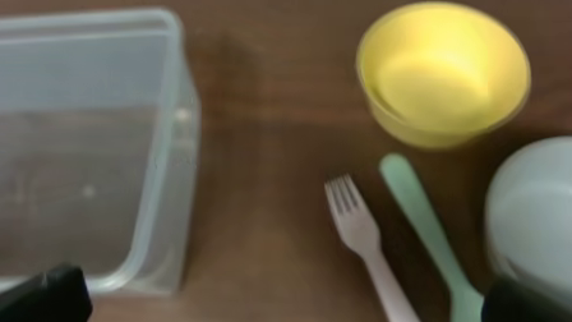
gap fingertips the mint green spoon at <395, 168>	23.7 centimeters.
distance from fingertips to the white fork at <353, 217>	21.5 centimeters.
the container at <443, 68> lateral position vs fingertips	Right 13.9 centimeters.
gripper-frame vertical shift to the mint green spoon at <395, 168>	Down 7.1 centimeters.
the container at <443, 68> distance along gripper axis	28.3 centimeters.
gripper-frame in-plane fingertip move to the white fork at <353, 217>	Right 5.2 centimeters, down 9.8 centimeters.
